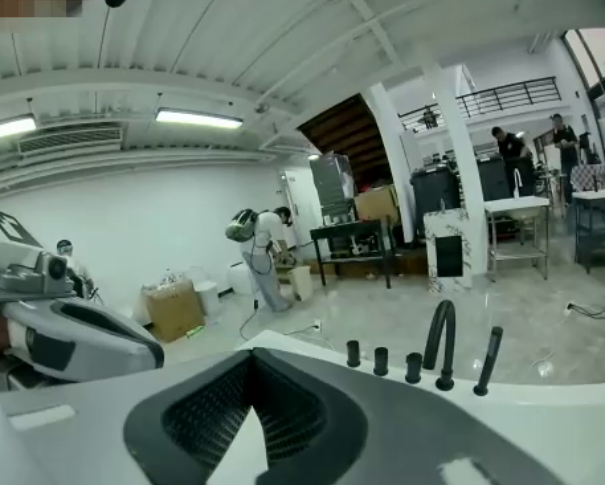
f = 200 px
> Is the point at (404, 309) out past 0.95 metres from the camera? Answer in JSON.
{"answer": true}
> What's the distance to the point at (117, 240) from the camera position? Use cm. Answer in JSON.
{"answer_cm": 205.0}
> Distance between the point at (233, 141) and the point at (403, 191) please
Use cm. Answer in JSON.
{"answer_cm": 298.1}
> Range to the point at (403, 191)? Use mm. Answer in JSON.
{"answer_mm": 2878}
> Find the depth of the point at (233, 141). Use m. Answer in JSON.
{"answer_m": 3.322}
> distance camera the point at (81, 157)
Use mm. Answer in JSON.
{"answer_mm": 1369}
